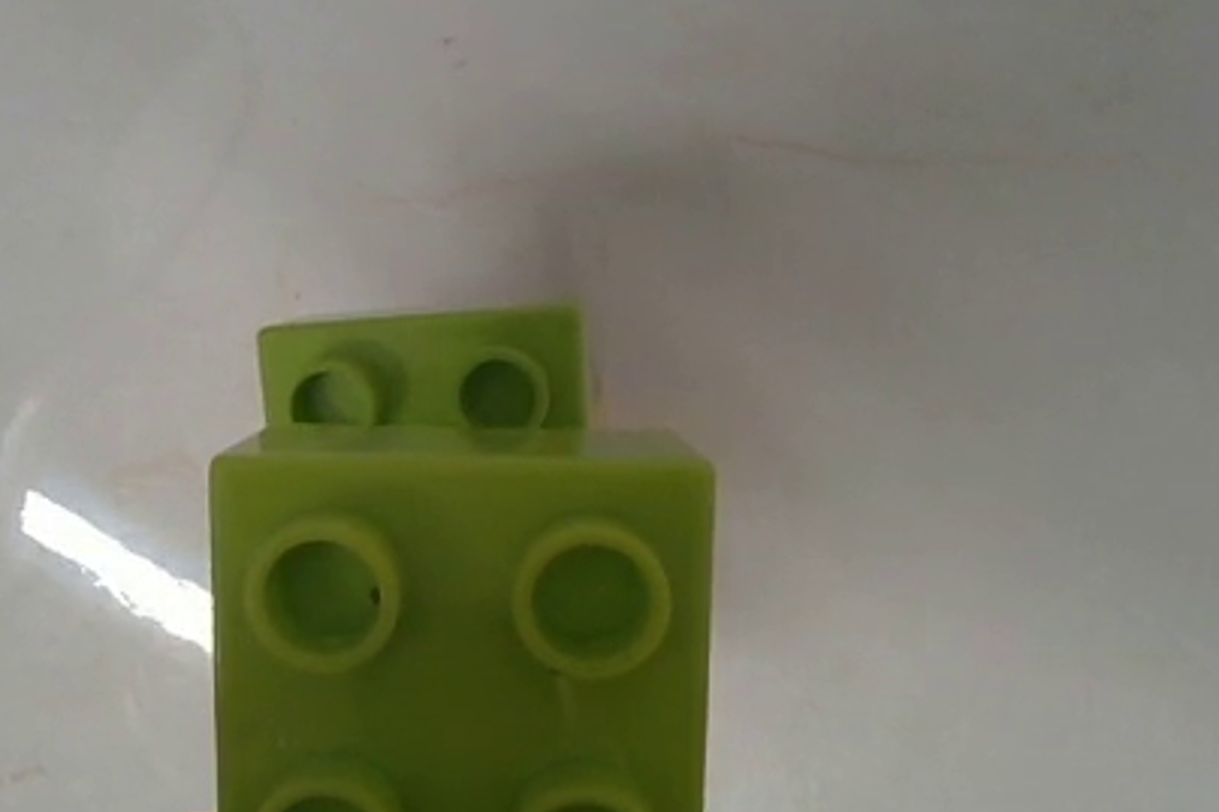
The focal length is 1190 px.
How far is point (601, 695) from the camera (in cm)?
7.6
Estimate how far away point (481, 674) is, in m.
0.076
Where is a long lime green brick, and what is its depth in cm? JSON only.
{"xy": [466, 617], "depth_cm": 7.6}
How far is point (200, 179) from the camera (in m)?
0.171
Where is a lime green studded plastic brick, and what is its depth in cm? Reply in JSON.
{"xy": [508, 366], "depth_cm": 9.1}
